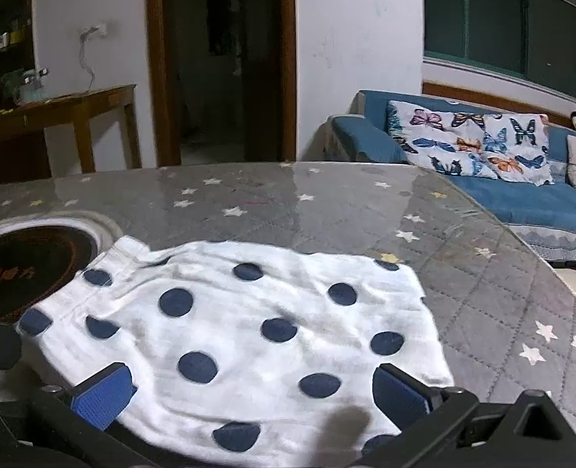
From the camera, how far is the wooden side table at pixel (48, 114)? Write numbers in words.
One hundred thirty-three centimetres

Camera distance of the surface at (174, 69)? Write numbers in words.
Two hundred twenty-two centimetres

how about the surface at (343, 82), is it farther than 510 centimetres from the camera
No

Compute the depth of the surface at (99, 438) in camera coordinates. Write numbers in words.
Six centimetres

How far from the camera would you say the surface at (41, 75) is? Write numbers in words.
One hundred sixty-two centimetres

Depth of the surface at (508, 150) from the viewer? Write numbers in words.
One hundred ninety-three centimetres

